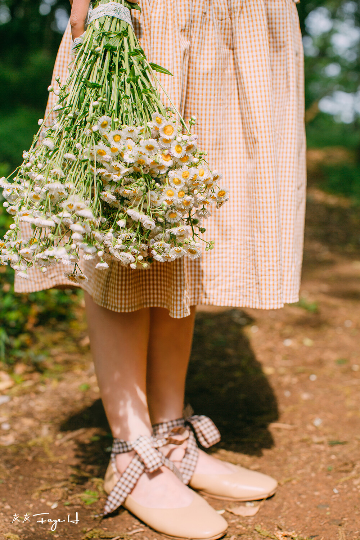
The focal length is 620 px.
(1) Estimate how far from the lens the shoe with ribbon at pixel x=215, y=482 is. Roughly is fine. Answer in a sentence.
Solution: By my estimate, the shoe with ribbon at pixel x=215, y=482 is 115 centimetres from the camera.
(2) Estimate how far from the lens the bow on ankle at pixel x=141, y=464 is. Roughly is fine. Answer in a sentence.
Solution: By my estimate, the bow on ankle at pixel x=141, y=464 is 108 centimetres from the camera.
(3) Estimate how far from the lens the spot at x=134, y=437 is. Roughly is fine. Answer in a sentence.
Solution: By my estimate, the spot at x=134, y=437 is 109 centimetres from the camera.
(4) Estimate how far from the lens the spot at x=78, y=432 is. Roughly is fine. Answer in a sentence.
Solution: By my estimate, the spot at x=78, y=432 is 137 centimetres from the camera.
(5) Estimate how far from the lens the spot at x=271, y=12 is. Roughly is fine. Answer in a sentence.
Solution: By my estimate, the spot at x=271, y=12 is 106 centimetres from the camera.
